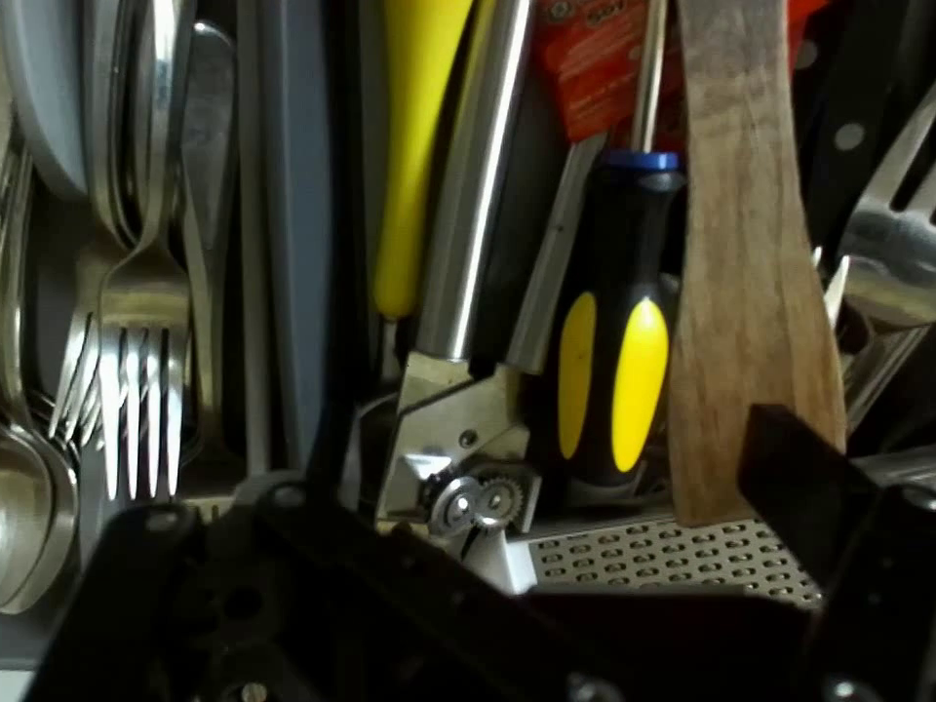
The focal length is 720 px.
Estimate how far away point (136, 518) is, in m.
0.107
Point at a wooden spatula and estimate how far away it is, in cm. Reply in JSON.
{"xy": [756, 349], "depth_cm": 20.0}
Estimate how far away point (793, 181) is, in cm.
18.4
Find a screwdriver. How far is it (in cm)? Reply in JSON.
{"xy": [613, 330], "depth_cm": 19.2}
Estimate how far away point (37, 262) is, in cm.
22.7
